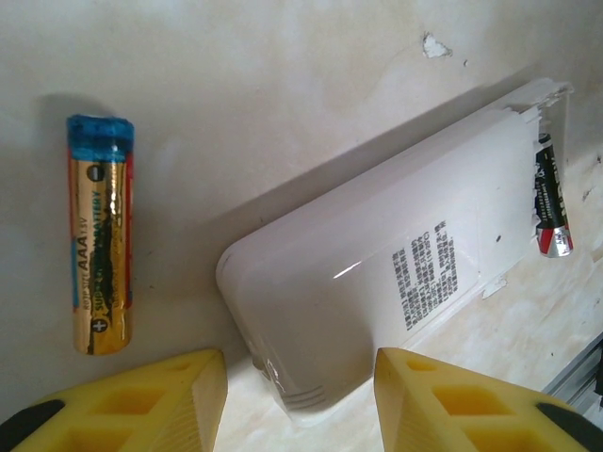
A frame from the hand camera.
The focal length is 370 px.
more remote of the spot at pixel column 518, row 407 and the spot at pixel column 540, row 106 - the spot at pixel column 540, row 106
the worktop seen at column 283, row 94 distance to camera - 82mm
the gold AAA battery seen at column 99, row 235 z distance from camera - 63mm
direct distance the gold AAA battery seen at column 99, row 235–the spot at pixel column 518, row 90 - 128mm
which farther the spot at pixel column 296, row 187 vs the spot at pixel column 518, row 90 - the spot at pixel column 518, row 90
